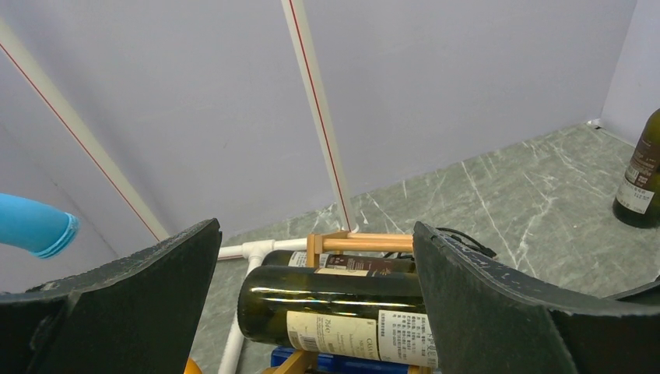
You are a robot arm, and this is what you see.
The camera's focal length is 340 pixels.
Prompt: camera to the surface at (205, 102) distance pls
Give it in inches.
Response: 23.7 in

Prompt: what depth is the surface at (141, 351) at
Give it in inches.
Response: 3.4 in

Prompt: If I'm looking through this camera, how far away is the surface at (244, 162)? Give it in inches.
Response: 26.9 in

Prompt: Kindly provide the distance between the surface at (654, 241) and the surface at (244, 162). Give it in inches.
Response: 28.6 in

Prompt: If I'm looking through this camera, how far away is the surface at (282, 80)? Give it in inches.
Response: 24.0 in

Prompt: How far is the surface at (248, 20) from where the picture was taken? Give it in inches.
Response: 21.4 in

Prompt: How far back from the lens is the surface at (654, 241)? Give it in inches.
Response: 21.2 in

Prompt: Let me know the depth of the surface at (623, 186). Give it in inches.
Response: 21.9 in

